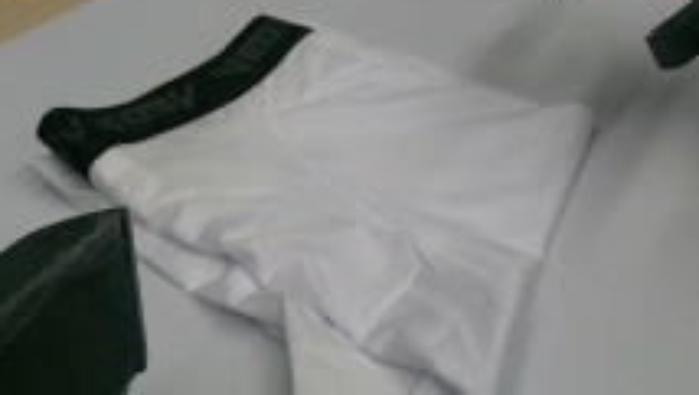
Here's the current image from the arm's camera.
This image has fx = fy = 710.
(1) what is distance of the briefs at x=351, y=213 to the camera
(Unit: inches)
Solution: 13.1 in
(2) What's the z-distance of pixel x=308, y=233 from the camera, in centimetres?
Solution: 31.8 cm
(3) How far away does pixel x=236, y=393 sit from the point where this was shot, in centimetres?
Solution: 27.5 cm
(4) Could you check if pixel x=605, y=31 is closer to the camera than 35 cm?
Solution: no
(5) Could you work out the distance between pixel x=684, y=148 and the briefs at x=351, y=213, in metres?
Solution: 0.203 m
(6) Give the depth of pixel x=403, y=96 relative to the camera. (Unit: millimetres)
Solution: 408 mm
